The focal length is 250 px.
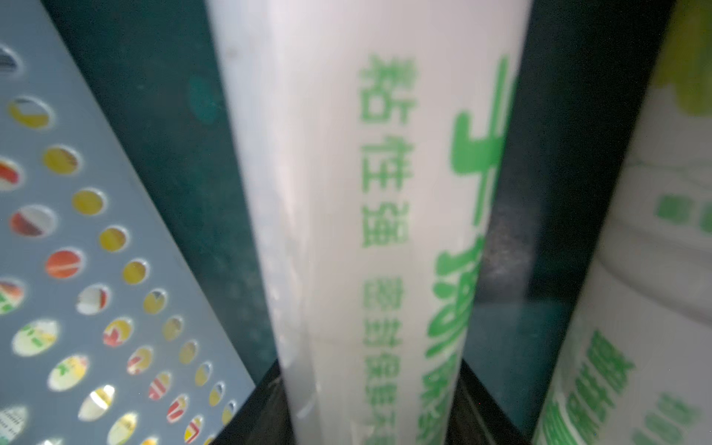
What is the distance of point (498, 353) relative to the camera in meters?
0.111

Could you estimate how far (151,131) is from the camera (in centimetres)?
10.2

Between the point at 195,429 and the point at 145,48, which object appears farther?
the point at 195,429

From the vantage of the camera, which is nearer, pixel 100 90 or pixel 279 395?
pixel 279 395

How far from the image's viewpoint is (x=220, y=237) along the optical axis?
0.117 metres

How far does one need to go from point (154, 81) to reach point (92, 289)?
73mm

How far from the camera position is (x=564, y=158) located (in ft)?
0.247

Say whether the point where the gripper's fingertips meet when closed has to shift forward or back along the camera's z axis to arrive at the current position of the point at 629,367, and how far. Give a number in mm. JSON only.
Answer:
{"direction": "back", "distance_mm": 36}

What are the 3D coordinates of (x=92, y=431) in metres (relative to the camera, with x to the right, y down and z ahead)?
(-0.088, 0.065, 0.082)

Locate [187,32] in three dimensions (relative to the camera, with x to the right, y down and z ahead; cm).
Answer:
(-5.9, -5.8, 8.4)

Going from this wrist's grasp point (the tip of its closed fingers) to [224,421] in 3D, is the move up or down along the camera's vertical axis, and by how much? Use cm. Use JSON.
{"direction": "down", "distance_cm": 4.8}

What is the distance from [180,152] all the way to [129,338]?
0.070 meters

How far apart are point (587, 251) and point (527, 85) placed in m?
0.056

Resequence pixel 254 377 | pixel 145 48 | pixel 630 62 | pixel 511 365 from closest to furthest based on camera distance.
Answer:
pixel 630 62, pixel 145 48, pixel 511 365, pixel 254 377

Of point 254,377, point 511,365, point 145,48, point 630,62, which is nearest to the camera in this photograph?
point 630,62

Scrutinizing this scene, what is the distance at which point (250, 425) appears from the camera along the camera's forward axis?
0.203ft

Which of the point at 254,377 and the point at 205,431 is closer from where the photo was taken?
the point at 205,431

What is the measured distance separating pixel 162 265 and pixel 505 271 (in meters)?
0.143

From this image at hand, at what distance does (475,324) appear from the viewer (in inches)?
4.20

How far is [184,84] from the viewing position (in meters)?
0.091

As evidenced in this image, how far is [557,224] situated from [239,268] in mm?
132

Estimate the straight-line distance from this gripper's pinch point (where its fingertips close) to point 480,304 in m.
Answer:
0.052

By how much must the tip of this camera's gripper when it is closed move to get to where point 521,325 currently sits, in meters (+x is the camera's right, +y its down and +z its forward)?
(0.066, -0.009, 0.007)

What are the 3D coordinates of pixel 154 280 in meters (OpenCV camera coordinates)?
(-0.088, 0.025, 0.106)

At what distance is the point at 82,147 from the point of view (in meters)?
0.088

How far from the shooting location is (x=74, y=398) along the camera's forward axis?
0.079 metres
